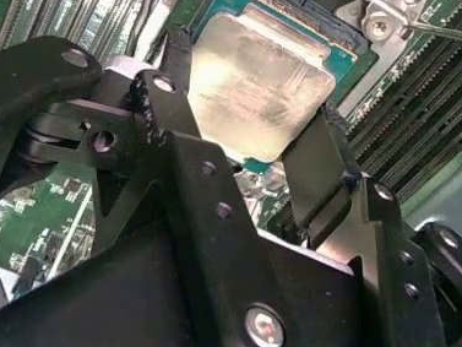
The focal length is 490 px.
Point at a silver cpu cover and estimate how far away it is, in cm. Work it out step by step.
Pixel: (260, 79)
Edges: (193, 53), (309, 118)
Span in pixels = sqrt((309 - 193)**2 + (118 - 53)**2) = 133 px
Actual span ~ 4.0 cm
Depth = focal length * actual span / span in pixels = 490 * 4.0 / 133 = 14.7 cm
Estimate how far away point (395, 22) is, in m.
0.148
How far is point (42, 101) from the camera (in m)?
0.091
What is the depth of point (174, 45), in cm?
13.6
